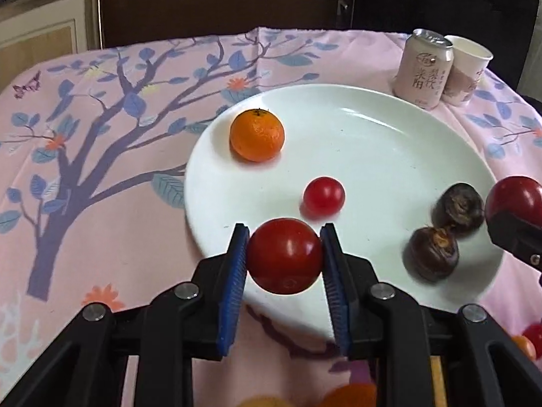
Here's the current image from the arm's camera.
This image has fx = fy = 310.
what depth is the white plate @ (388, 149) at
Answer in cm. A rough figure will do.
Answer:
29 centimeters, roughly.
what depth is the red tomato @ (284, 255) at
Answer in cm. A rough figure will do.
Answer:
10 centimeters, roughly.
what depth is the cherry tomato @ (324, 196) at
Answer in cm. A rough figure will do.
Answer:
21 centimeters, roughly.
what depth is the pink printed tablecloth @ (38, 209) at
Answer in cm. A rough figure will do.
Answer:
21 centimeters, roughly.
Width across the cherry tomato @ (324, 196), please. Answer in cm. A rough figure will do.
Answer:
Maybe 3 centimeters.
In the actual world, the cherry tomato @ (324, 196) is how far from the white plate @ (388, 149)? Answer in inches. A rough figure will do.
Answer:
About 5 inches.
